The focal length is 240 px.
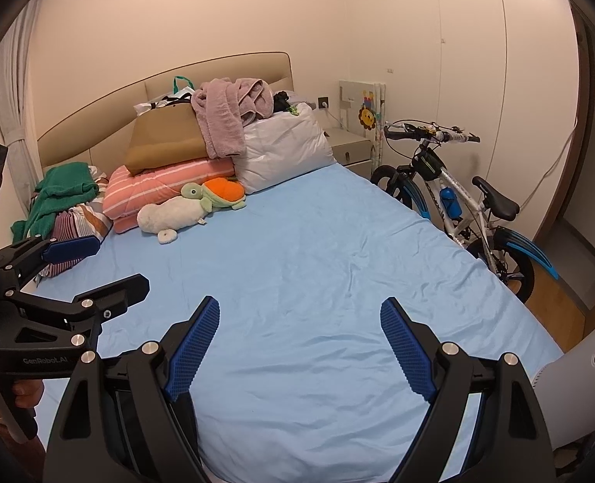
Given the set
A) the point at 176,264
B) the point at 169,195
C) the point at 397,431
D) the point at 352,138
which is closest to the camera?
the point at 397,431

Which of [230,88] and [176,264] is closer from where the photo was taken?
[176,264]

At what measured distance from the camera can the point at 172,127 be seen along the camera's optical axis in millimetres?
836

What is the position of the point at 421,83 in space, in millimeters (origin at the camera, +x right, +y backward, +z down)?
(733, -1038, -933)

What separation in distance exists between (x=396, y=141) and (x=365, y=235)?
109.1 cm

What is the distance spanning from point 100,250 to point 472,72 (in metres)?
1.954

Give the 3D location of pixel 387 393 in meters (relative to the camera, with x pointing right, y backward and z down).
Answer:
(0.179, -0.381, 0.305)

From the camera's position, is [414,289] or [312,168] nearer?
[414,289]

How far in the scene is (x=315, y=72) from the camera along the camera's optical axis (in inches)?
54.71

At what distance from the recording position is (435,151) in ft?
3.894

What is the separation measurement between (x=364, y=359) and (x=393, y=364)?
0.211 feet

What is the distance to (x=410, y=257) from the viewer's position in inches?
25.74

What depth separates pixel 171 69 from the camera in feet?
3.097

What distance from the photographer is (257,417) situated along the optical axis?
0.368 meters

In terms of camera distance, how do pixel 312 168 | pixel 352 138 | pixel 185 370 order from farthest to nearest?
1. pixel 352 138
2. pixel 312 168
3. pixel 185 370

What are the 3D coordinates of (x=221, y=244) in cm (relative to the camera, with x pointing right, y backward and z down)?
(-25.0, -76.2, 0.9)

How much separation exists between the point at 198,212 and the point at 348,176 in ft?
2.201

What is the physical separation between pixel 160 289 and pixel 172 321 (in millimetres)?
132

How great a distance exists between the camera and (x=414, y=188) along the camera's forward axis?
3.582ft

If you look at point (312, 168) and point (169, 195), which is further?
point (312, 168)

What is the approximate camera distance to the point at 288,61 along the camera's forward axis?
1210 millimetres

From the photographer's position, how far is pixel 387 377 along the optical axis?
409 mm

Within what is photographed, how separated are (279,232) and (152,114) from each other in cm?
83.1
